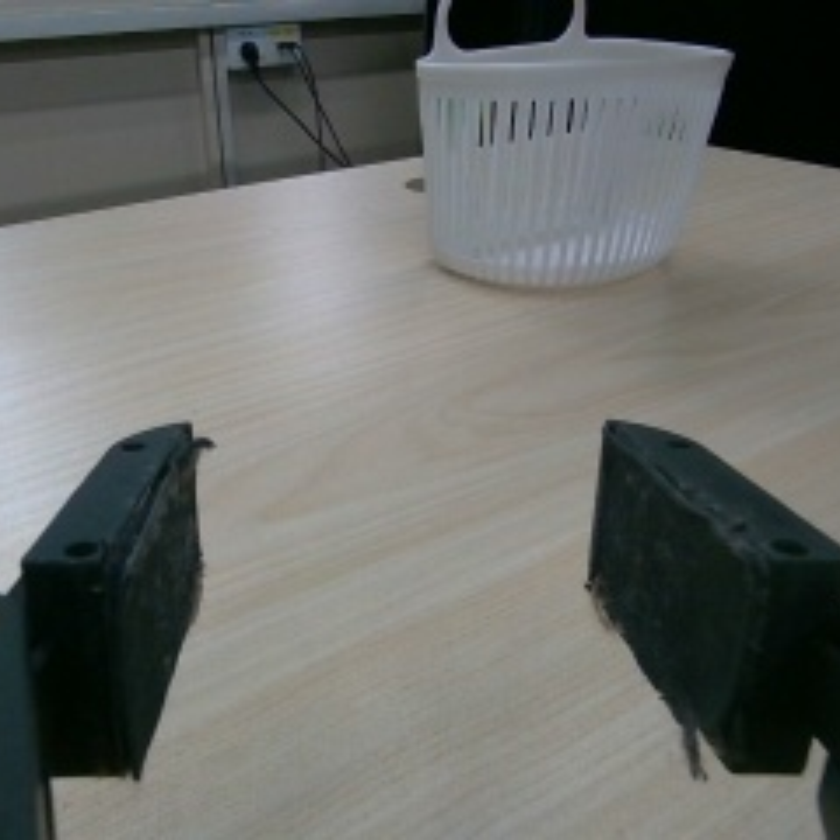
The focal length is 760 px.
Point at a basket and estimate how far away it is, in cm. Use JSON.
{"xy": [565, 120], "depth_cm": 30.8}
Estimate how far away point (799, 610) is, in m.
0.068
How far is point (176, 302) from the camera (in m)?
0.350
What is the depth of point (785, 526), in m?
0.073
